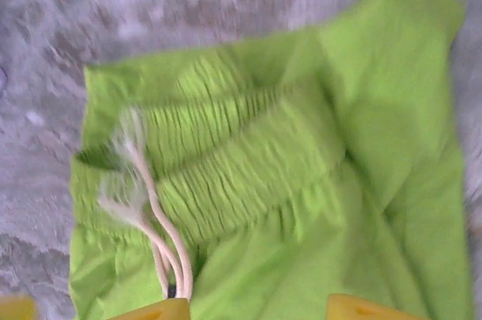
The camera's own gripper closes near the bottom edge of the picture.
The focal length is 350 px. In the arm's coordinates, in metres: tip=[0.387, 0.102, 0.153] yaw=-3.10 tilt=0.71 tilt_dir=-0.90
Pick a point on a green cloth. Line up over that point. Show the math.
Green cloth: pixel (303, 153)
Spot straight below the gripper: (334, 271)
Gap right in the picture ≈ -0.014 m
Gap up in the picture ≈ 0.059 m
Picture right, in the arm's axes = (cos(yaw), sin(yaw)) = (cos(-3.10), sin(-3.10)) = (-0.999, -0.042)
Picture up, in the arm's axes = (-sin(yaw), cos(yaw)) = (0.042, -0.999)
Move = gap right × picture right + gap up × picture up = -0.014 × (-0.999, -0.042) + 0.059 × (0.042, -0.999) = (0.016, -0.058) m
New position = tip + move = (0.387, 0.102) + (0.016, -0.058) = (0.403, 0.044) m
Length of the move = √(0.016² + (-0.058)²) = 0.060 m
Lined up before moving (within 0.02 m)? 0.060 ≥ 0.02, so no
